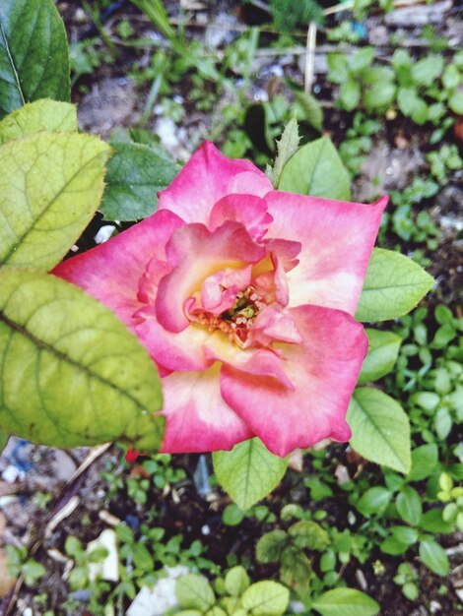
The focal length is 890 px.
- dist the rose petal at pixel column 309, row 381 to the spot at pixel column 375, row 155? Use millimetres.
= 249
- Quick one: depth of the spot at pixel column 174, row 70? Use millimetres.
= 473
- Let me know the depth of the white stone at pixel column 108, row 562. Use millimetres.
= 409
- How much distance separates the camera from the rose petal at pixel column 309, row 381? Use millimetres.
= 236
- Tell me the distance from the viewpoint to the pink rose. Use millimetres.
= 250
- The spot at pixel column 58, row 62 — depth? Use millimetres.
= 259
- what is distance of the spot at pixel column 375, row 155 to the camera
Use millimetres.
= 459
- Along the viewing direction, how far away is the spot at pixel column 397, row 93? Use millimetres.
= 450
